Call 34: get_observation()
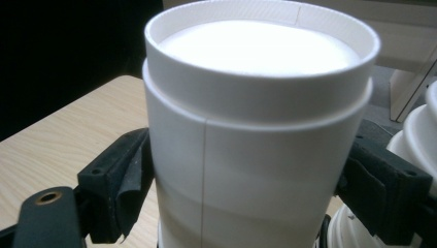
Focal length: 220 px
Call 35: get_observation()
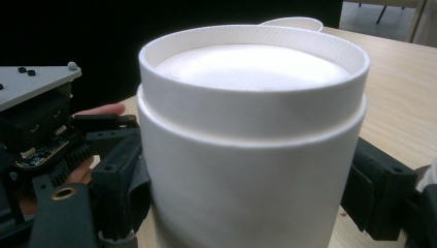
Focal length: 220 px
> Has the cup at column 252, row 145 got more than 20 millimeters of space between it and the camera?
yes
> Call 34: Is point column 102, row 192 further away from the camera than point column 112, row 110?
no
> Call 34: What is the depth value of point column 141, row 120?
The camera sees point column 141, row 120 at a depth of 444 millimeters.
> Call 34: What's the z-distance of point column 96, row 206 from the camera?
Point column 96, row 206 lies at roughly 65 millimeters from the camera.
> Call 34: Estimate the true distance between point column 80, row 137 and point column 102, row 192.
The segment joining point column 80, row 137 and point column 102, row 192 has a length of 410 millimeters.
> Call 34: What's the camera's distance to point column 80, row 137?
From the lens, point column 80, row 137 is about 410 millimeters away.
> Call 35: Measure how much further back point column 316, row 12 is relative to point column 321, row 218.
The extra depth of point column 316, row 12 over point column 321, row 218 is 1184 millimeters.
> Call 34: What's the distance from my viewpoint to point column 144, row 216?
The camera's distance to point column 144, row 216 comes out to 293 millimeters.
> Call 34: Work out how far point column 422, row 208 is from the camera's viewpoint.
Point column 422, row 208 lies at roughly 63 millimeters from the camera.
